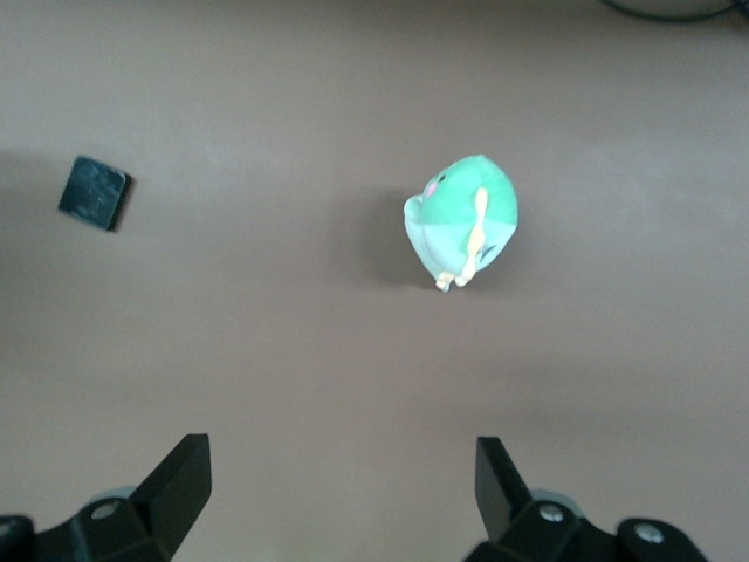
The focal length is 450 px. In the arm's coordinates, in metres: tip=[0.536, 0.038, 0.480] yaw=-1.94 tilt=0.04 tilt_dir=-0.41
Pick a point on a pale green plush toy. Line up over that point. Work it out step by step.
Pale green plush toy: at (461, 221)
Spot straight below the gripper: (366, 299)
Gap right in the picture ≈ 0.100 m
Gap up in the picture ≈ 0.098 m
Picture right, in the arm's axes = (cos(yaw), sin(yaw)) = (cos(-1.94), sin(-1.94)) = (-0.361, -0.933)
Picture up, in the arm's axes = (-sin(yaw), cos(yaw)) = (0.933, -0.361)
Move = gap right * picture right + gap up * picture up = 0.100 * (-0.361, -0.933) + 0.098 * (0.933, -0.361) = (0.055, -0.129) m
Goal = tip + move = (0.536, 0.038) + (0.055, -0.129) = (0.591, -0.091) m
Length of the move = sqrt(0.055^2 + (-0.129)^2) = 0.140 m
Lined up already (within 0.02 m)? 0.140 >= 0.02, so no
